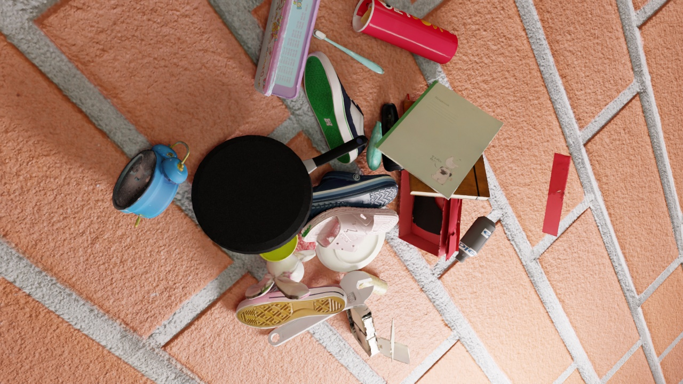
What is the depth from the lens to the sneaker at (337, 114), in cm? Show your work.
Opposite edges: (310, 54), (356, 158)
True size across the view ≈ 22.8 cm
Size in pixels = √((356 − 310)² + (158 − 54)²) = 114 px
Focal length ≈ 490 px
Distance = focal length × true size ÷ size in pixels = 490 × 22.8 ÷ 114 = 98.0 cm
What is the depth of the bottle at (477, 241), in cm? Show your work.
Opposite edges: (489, 218), (458, 260)
True size across the view ≈ 11.2 cm
Size in pixels = √((489 − 458)² + (260 − 218)²) = 52 px
Distance = focal length × true size ÷ size in pixels = 490 × 11.2 ÷ 52 = 105.5 cm
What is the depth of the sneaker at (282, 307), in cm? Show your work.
Opposite edges: (235, 316), (343, 292)
True size across the view ≈ 24.0 cm
Size in pixels = √((343 − 235)² + (316 − 292)²) = 111 px
Distance = focal length × true size ÷ size in pixels = 490 × 24.0 ÷ 111 = 105.9 cm
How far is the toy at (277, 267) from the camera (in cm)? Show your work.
Opposite edges: (245, 293), (309, 292)
True size across the view ≈ 13.2 cm
Size in pixels = √((309 − 245)² + (293 − 292)²) = 64 px
Distance = focal length × true size ÷ size in pixels = 490 × 13.2 ÷ 64 = 101.1 cm
